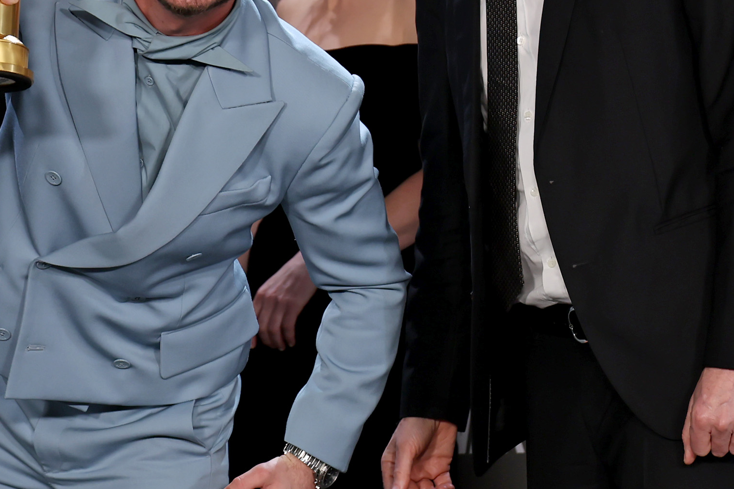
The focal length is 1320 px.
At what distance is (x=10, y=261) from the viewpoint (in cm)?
224

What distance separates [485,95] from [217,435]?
789mm

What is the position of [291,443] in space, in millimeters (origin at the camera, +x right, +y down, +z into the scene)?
(-138, 355, 2387)

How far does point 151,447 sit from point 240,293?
1.15 ft

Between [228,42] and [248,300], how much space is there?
0.49 metres

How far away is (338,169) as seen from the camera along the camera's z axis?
7.79 ft

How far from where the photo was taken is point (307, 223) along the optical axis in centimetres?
242

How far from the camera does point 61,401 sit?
2227mm

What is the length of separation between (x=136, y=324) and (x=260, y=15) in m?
0.63

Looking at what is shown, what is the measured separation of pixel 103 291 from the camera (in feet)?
7.39

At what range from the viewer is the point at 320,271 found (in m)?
2.45

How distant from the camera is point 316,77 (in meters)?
2.37

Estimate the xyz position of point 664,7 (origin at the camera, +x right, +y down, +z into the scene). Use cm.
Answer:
(49, -40, 225)

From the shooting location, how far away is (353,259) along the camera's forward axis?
2.42m

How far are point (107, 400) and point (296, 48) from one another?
2.36 feet

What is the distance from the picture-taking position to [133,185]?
226 cm

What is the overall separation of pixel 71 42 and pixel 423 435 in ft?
3.29

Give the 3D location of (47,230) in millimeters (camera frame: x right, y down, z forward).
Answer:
(-554, -23, 2247)
